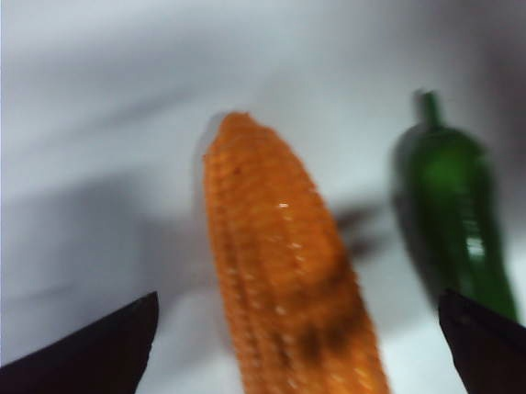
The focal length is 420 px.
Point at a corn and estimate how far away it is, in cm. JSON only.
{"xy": [305, 342], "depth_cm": 13.3}
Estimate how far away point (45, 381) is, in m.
0.074
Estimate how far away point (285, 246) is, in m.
0.140
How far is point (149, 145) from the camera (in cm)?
18.4
